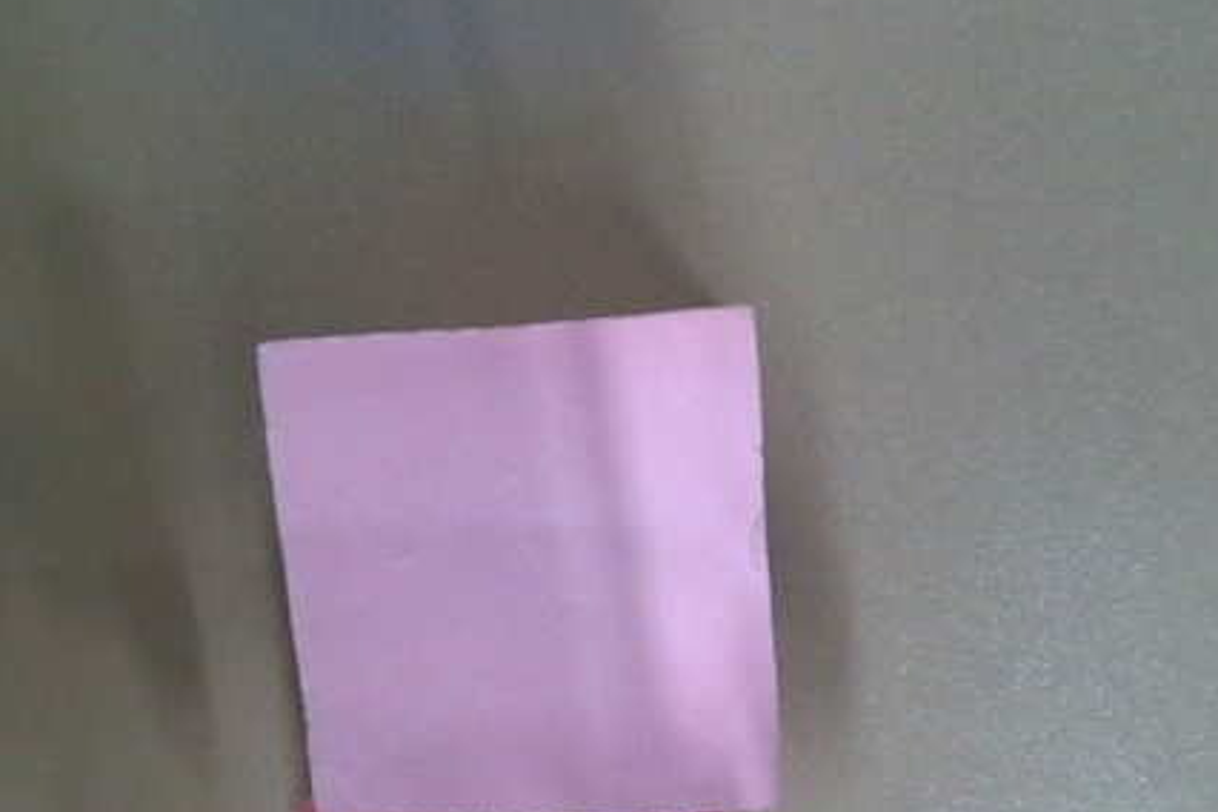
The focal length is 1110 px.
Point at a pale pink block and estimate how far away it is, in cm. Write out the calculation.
Position in the image: (518, 513)
Edge pixels: (290, 586), (764, 558)
Span in the image = √((764 − 290)² + (586 − 558)²) = 475 px
Actual span ≈ 5.8 cm
Distance from the camera = focal length × actual span / span in the image = 1110 × 5.8 / 475 = 13.6 cm
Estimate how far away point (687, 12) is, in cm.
17.6
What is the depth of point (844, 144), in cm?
17.7
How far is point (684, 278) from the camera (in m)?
0.18
